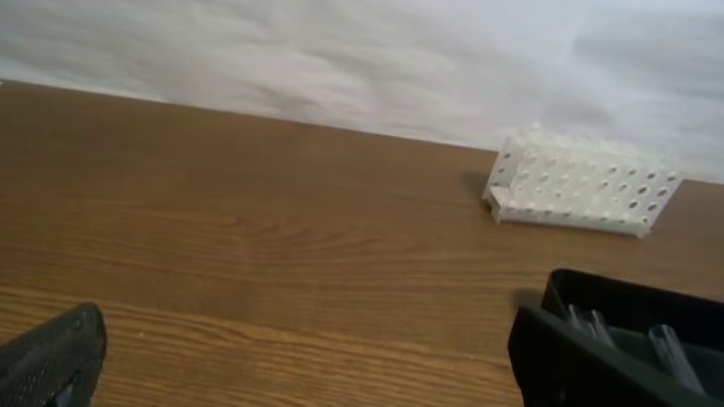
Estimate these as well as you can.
> For my lab report, what is the width of the white perforated plastic rack at x=583, y=182?
Options: 5.4cm | 30.4cm | 17.1cm | 9.7cm
9.7cm
> How long is the white perforated plastic rack at x=583, y=182, as best you can tell?
Options: 10.8cm | 6.3cm | 18.6cm | 3.7cm
18.6cm
